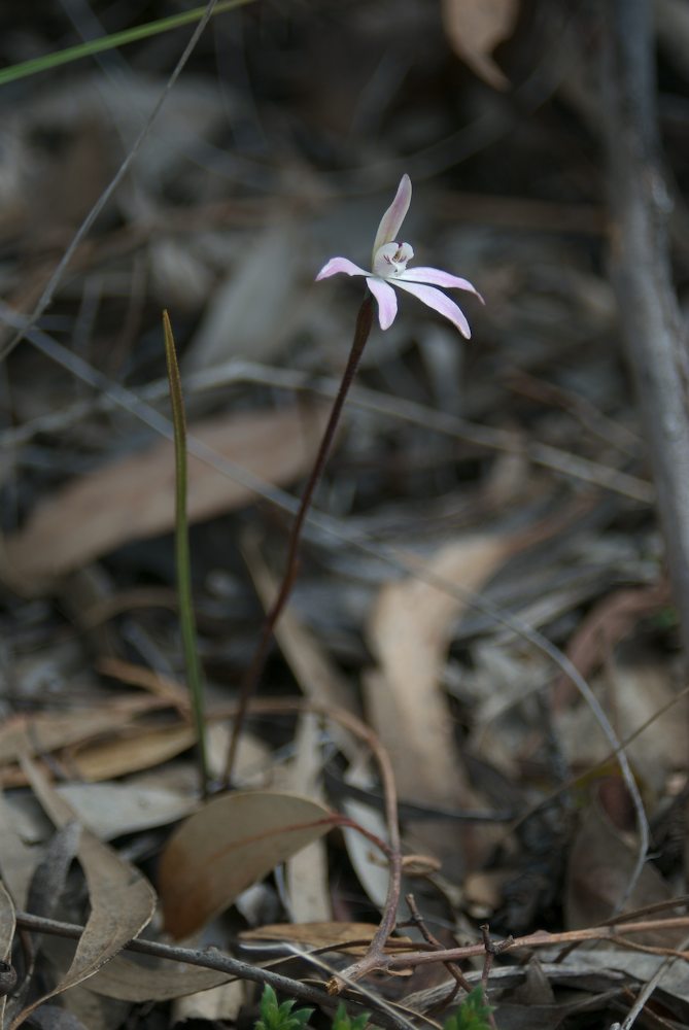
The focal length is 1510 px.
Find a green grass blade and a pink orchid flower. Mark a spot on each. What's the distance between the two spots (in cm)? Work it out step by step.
Green grass blade: pixel (183, 554), depth: about 25.6 cm
Pink orchid flower: pixel (399, 269), depth: about 23.3 cm
Difference across the image: about 5.7 cm
Depth difference = 25.6 - 23.3 = 2.3 cm
Distance = sqrt(difference across the image^2 + depth difference^2) = sqrt(5.7^2 + 2.3^2) = 6.1 cm
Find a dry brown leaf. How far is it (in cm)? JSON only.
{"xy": [417, 680], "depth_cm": 31.8}
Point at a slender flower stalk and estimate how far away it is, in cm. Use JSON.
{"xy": [385, 299], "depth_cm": 21.7}
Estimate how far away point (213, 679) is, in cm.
33.4
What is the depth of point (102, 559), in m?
0.36
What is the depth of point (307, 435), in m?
0.38
